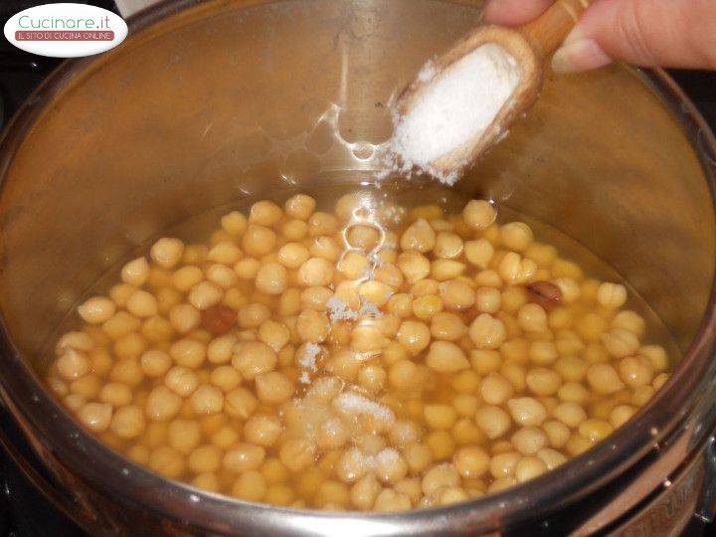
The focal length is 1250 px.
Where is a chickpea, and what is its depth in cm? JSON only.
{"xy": [254, 359], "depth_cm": 39.1}
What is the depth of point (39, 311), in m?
0.394
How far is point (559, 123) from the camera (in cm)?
40.6
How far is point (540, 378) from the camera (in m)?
0.391
